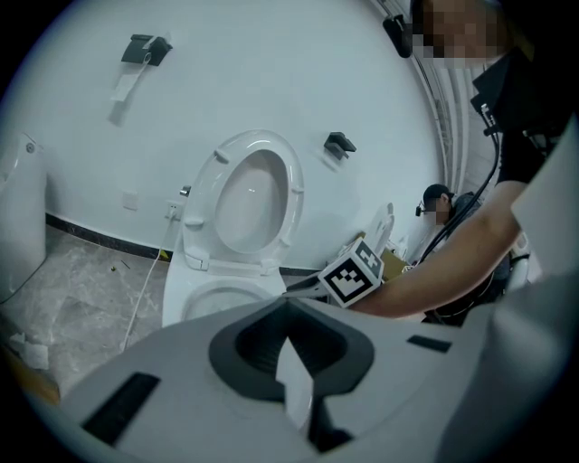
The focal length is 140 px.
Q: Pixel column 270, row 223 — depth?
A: 48.0 centimeters.
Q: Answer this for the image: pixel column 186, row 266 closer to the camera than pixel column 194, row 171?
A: Yes.
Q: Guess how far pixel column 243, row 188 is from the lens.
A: 40.9 centimeters.
